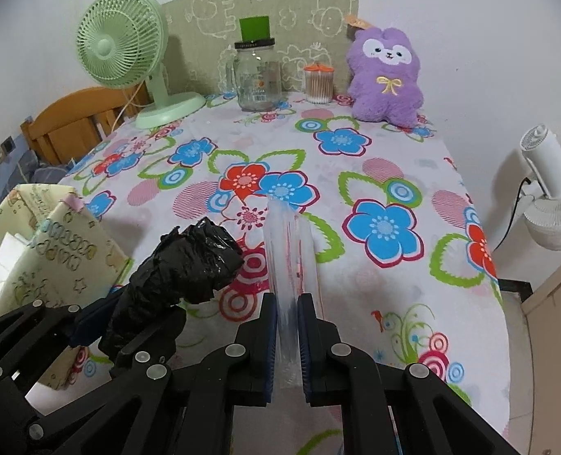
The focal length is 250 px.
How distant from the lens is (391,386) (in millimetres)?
62

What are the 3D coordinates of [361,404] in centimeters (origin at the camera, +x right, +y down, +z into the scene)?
(2.1, 4.6, 5.2)

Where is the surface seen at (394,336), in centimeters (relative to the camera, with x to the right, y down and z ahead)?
(8.3, 7.9, 15.8)

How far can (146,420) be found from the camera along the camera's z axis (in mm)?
44

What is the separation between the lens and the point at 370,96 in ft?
1.199

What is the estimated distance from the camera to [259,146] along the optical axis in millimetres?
348

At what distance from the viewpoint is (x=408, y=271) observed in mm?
194

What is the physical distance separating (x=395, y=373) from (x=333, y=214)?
187mm

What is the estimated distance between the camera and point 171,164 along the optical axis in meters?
0.336

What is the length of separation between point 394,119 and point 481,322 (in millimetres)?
351

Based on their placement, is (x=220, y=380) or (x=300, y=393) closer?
(x=220, y=380)

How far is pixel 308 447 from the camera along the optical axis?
111mm

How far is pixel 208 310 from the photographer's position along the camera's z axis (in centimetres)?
18.3

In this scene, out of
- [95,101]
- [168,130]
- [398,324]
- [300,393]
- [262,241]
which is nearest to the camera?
[300,393]

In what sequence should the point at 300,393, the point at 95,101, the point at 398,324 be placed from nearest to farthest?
the point at 300,393 < the point at 398,324 < the point at 95,101

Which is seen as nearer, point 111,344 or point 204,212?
point 111,344

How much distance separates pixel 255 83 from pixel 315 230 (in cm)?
31.7

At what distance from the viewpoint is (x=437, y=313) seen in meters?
0.164

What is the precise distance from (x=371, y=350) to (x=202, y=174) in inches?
10.82

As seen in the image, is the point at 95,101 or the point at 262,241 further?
the point at 95,101

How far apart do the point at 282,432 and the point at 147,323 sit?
0.348 ft

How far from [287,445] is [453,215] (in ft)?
0.891

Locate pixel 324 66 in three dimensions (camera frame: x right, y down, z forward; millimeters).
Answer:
(80, -300, 395)
